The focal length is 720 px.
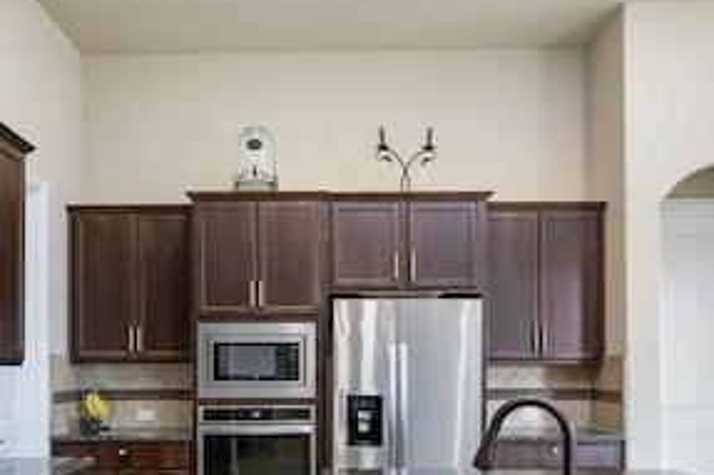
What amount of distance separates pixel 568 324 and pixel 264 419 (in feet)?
6.34

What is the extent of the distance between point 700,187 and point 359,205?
2.34m

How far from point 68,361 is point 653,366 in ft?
11.4

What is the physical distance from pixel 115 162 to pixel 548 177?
9.36 ft

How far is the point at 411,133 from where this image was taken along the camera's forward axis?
4893 mm

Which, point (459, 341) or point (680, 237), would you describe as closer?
point (459, 341)

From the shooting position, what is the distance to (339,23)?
458 centimetres

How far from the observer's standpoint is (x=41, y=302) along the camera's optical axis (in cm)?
403

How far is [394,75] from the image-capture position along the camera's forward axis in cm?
496

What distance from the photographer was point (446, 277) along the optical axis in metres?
4.27

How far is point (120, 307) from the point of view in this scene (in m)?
4.38

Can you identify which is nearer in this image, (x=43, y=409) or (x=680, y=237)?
(x=43, y=409)

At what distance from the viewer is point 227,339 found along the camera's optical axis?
4093mm

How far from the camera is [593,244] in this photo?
14.8ft

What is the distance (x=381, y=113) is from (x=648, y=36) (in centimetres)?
160

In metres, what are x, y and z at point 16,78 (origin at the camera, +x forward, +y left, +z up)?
(3.87, 1.80, 0.81)

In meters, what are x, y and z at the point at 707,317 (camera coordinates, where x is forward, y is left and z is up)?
(4.84, -2.30, -0.55)

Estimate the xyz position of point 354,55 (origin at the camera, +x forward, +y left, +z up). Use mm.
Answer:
(4972, 33, 1148)

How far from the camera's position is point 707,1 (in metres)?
4.40

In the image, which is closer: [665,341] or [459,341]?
[459,341]

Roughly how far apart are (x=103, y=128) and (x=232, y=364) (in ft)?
6.29
